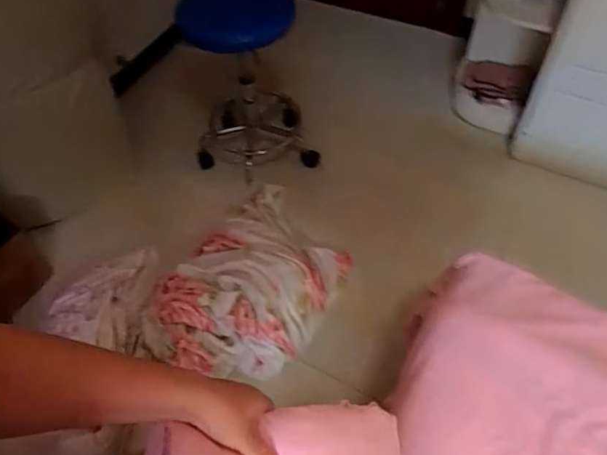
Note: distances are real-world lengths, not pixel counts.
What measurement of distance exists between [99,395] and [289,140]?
1.419 m

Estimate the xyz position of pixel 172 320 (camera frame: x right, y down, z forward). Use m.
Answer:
(-0.349, 0.246, 1.367)

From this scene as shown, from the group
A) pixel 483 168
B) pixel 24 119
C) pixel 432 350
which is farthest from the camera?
pixel 483 168

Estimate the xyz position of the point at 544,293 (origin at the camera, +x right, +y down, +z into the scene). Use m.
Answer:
(0.451, 0.123, 0.988)

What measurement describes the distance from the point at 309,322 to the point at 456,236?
910mm

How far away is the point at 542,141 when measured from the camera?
178.4 cm

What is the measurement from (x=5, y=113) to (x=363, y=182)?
53.62 inches

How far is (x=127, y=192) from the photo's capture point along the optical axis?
6.102 feet

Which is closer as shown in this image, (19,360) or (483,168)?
(19,360)

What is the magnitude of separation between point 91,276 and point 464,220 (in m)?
1.397

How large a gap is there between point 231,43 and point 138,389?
44.03 inches

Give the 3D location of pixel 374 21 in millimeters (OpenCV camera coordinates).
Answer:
(293, -858, 2118)

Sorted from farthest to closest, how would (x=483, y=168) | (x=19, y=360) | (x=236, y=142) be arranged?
(x=483, y=168) → (x=236, y=142) → (x=19, y=360)

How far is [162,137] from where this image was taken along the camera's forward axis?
179.3 cm

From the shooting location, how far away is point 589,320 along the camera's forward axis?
0.953m

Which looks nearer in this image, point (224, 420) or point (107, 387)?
point (107, 387)

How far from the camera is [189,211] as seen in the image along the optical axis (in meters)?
1.862

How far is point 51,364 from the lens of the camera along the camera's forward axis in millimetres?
410

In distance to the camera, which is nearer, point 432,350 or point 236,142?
point 432,350

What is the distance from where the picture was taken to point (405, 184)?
7.133 feet

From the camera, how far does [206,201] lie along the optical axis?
184.7 cm

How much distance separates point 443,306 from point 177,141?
3.841 feet

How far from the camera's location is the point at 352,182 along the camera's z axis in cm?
220.2
